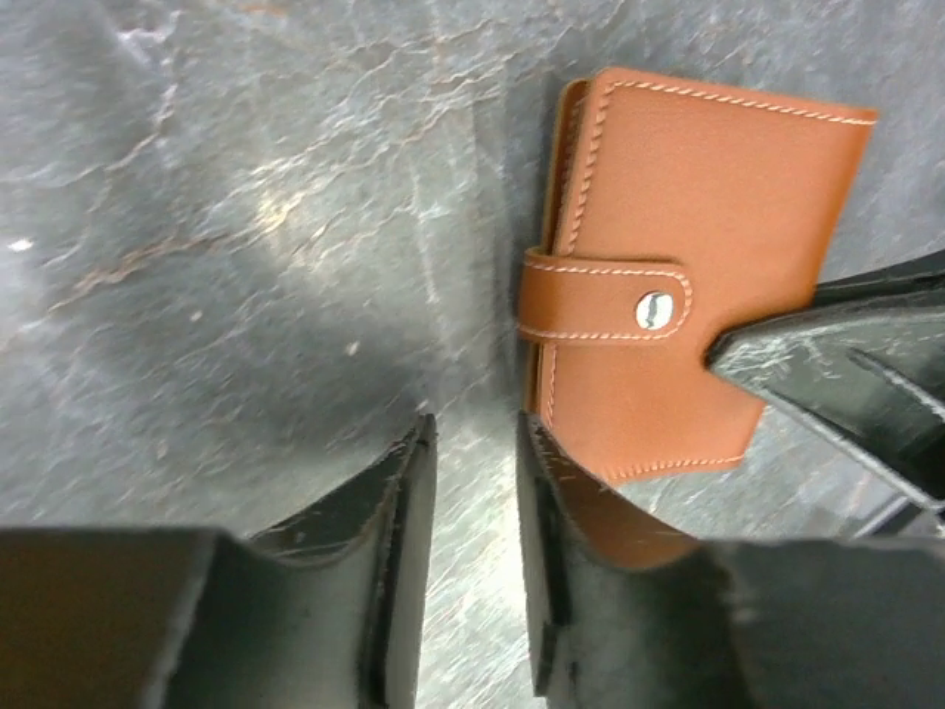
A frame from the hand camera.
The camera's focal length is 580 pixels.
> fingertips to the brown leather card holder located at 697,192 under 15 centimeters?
yes
